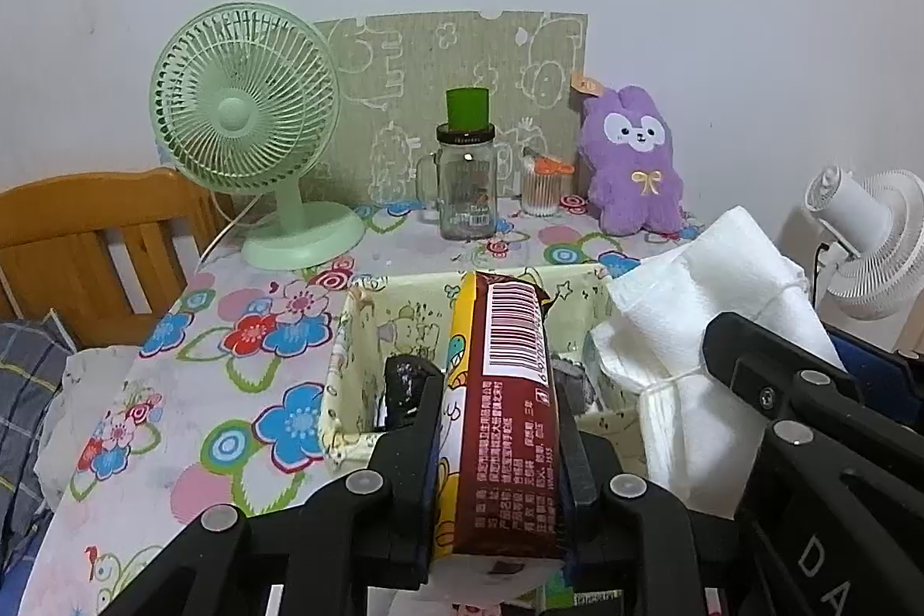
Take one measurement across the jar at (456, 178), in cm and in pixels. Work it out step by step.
Real size ≈ 14.3 cm
Opposite edges: (456, 129), (456, 240)
Size in pixels = 240 − 129 = 111 px
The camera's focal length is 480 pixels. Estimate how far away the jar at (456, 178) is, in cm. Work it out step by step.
Depth = focal length × real size ÷ size in pixels = 480 × 14.3 ÷ 111 = 61.8 cm
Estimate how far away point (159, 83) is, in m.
0.389
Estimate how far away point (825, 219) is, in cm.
65.9
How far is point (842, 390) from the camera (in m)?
0.077
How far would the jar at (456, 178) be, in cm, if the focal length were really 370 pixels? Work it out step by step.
Depth = focal length × real size ÷ size in pixels = 370 × 14.3 ÷ 111 = 47.7 cm
